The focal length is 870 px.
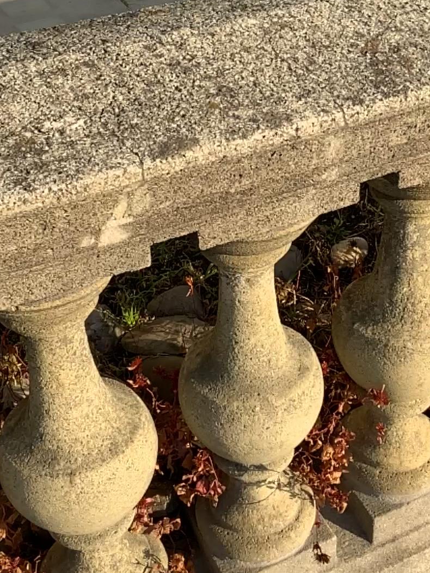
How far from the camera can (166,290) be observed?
1805 millimetres

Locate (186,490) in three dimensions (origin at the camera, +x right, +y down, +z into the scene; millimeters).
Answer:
(-45, 330, 1426)

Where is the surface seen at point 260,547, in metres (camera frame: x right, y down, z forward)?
(0.07, 0.39, 1.32)

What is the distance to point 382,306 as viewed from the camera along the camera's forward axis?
1.23 m

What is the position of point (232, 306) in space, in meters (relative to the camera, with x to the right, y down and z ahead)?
(0.02, 0.03, 1.11)

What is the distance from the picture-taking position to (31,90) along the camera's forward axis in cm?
80

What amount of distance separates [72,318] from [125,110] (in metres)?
0.29

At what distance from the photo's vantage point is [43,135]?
753 mm

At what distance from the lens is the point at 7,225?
719 mm

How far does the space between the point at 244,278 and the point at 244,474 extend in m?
0.36

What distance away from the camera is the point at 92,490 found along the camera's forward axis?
1.08 m

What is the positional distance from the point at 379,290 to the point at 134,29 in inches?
21.4

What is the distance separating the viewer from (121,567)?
124 cm

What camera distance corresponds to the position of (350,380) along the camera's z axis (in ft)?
4.28

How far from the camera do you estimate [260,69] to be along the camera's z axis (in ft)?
2.71
